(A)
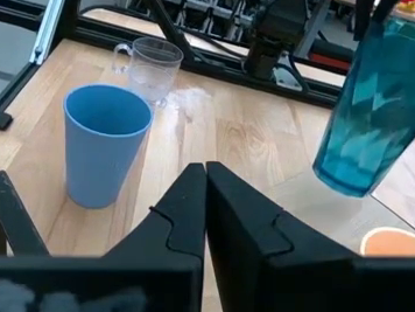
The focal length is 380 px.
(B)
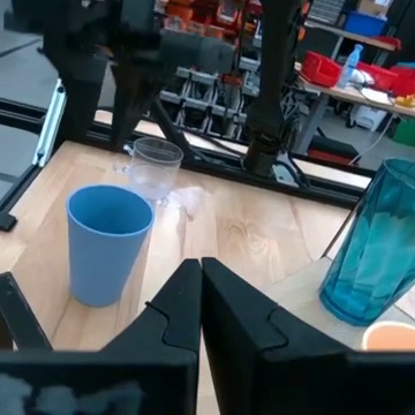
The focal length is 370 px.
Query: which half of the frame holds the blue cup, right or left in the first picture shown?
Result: left
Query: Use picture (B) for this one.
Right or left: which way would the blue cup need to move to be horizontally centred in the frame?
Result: right
